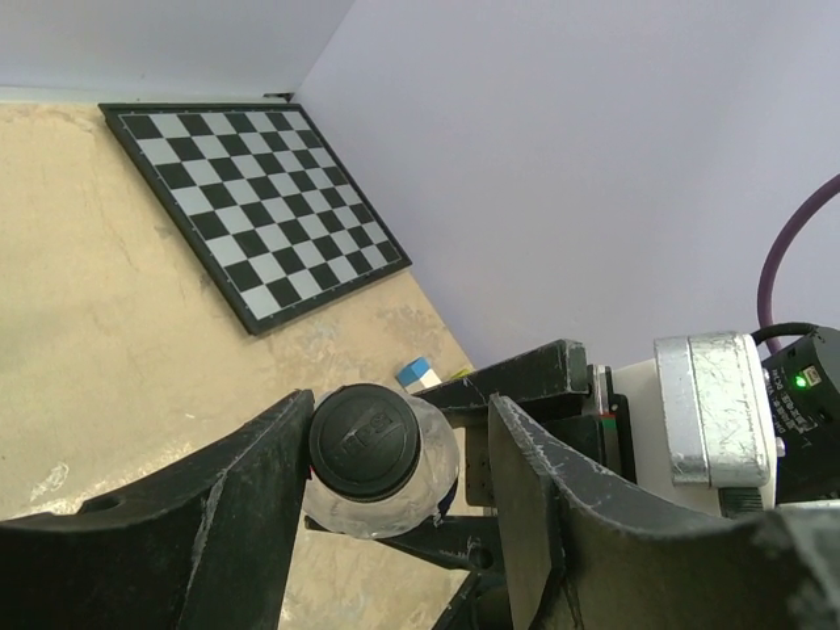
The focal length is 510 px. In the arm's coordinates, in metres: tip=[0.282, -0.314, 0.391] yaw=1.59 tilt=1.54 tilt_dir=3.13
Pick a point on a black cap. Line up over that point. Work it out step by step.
Black cap: at (365, 429)
Spot straight below the gripper: (105, 609)
Offset right in the image ~ -0.012 m, ignoring height (the point only appears right of the landing spot because of the viewpoint)
Offset up in the image ~ -0.014 m, ignoring height (the point only appears above the landing spot because of the viewpoint)
Image right, in the arm's axes = (cos(yaw), sin(yaw)) = (cos(1.59), sin(1.59)) = (-0.019, 1.000)
Image up, in the arm's axes = (-sin(yaw), cos(yaw)) = (-1.000, -0.019)
Move = offset right * image right + offset up * image up = -0.012 * (-0.019, 1.000) + (-0.014) * (-1.000, -0.019) = (0.014, -0.012) m
Goal = tip + move = (0.282, -0.314) + (0.014, -0.012) = (0.296, -0.326) m
Length of the move = sqrt(0.014**2 + (-0.012)**2) = 0.018 m
Lined up before moving (within 0.02 m)? 0.018 < 0.02, so yes
